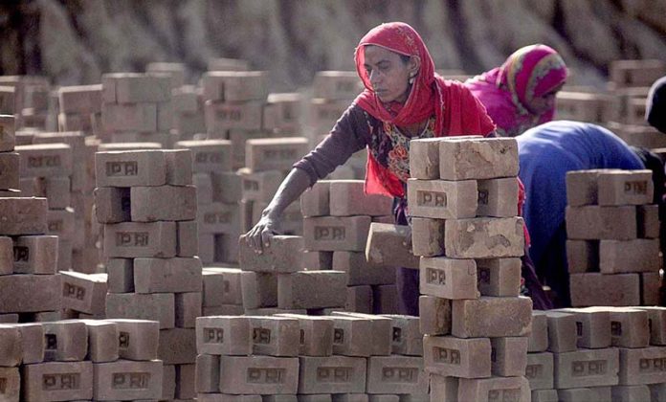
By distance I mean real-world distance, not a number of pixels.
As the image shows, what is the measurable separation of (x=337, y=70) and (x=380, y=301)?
98.4 ft

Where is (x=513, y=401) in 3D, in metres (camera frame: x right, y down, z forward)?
(0.79, 0.87, 12.98)

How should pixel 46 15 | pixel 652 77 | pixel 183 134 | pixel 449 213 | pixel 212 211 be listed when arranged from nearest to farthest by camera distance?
1. pixel 449 213
2. pixel 212 211
3. pixel 183 134
4. pixel 652 77
5. pixel 46 15

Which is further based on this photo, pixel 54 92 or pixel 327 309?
pixel 54 92

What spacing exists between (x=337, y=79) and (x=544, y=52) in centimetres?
745

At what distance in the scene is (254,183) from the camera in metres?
21.5

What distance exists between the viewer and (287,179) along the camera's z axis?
594 inches

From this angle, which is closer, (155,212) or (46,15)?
(155,212)

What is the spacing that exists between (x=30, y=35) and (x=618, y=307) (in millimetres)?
29893

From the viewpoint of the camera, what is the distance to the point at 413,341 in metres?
14.2

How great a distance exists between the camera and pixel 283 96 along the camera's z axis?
33000 mm

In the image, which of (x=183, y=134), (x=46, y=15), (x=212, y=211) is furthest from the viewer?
(x=46, y=15)

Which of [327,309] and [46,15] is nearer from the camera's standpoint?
[327,309]

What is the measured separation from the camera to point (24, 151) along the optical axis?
64.0 feet

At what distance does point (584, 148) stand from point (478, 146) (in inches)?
206

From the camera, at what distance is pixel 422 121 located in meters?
15.0

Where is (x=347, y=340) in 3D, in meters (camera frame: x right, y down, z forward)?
(0.07, 0.66, 14.12)

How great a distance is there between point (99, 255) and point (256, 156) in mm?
1385

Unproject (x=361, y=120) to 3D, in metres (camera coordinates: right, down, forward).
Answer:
(0.14, -0.41, 15.24)

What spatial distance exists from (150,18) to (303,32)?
2.63 m

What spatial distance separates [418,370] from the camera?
1431cm

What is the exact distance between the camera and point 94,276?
54.7 ft

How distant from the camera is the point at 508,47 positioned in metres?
48.2
